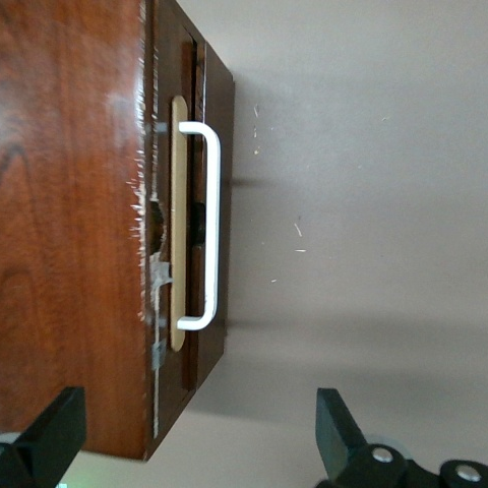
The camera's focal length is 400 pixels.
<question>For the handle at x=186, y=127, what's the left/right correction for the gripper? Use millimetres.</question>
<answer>left by 21</answer>
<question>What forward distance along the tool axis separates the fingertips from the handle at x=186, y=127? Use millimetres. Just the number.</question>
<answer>153</answer>
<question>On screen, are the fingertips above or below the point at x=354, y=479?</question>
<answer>above</answer>
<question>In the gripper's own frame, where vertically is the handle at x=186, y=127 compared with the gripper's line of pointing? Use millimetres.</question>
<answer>up by 143</answer>
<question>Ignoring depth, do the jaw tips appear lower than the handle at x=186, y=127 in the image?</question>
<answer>yes</answer>
